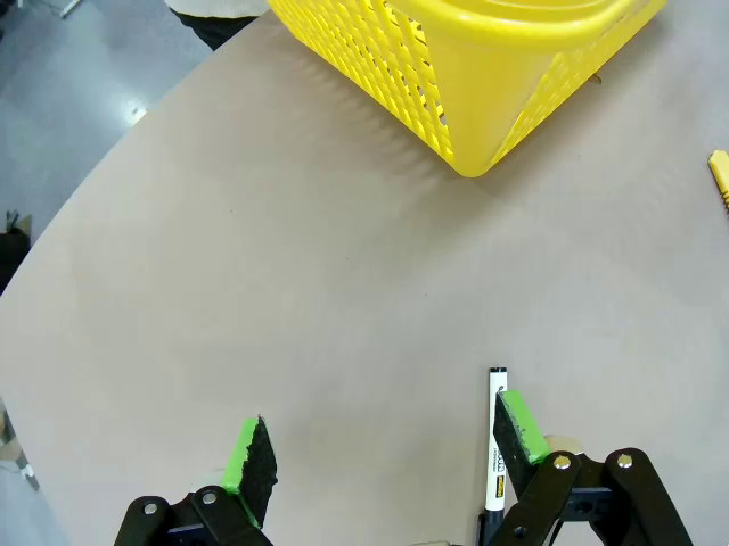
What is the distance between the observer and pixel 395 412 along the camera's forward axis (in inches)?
9.35

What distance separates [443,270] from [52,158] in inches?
80.10

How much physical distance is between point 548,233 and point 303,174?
16.4cm

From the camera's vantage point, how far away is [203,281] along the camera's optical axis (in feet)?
0.889

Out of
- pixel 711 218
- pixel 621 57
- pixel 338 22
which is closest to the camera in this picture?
pixel 338 22

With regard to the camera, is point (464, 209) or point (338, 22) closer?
point (338, 22)

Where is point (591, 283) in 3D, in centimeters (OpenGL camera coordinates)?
(14.2, -0.4, -22.8)

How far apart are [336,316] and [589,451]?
0.597 ft

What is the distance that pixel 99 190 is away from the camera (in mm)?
302

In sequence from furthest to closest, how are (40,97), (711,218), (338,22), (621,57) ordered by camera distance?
(40,97)
(621,57)
(711,218)
(338,22)

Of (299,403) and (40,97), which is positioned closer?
(299,403)

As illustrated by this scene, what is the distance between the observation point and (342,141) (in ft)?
0.880

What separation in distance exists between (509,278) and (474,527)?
158 mm

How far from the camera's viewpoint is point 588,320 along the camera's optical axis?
22.6 centimetres

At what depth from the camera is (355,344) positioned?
0.812 feet

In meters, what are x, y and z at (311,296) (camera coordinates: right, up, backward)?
(-0.032, -0.012, -0.256)

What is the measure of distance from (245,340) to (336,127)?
156mm

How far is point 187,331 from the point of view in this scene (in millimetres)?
268

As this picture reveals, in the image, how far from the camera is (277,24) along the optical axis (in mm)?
295

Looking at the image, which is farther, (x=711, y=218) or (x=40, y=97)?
(x=40, y=97)

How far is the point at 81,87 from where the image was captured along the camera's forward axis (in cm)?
154.4

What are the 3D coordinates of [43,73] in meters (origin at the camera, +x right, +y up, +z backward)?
(-1.856, 1.189, -1.660)

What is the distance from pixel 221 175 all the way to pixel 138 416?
0.191 meters
